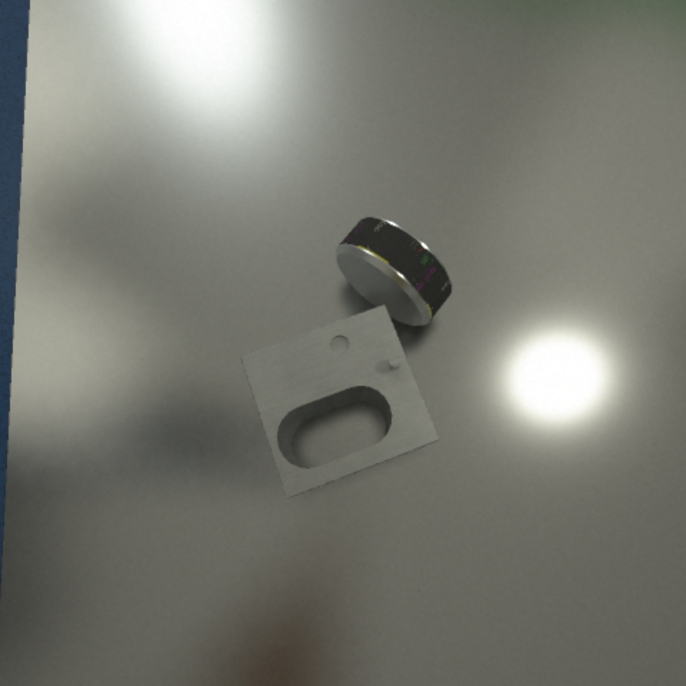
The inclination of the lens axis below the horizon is 76°.
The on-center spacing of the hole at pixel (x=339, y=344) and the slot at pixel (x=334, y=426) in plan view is 2in.
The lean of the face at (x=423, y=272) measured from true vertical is 58°.
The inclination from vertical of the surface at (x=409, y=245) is 83°.
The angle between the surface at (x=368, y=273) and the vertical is 0°.
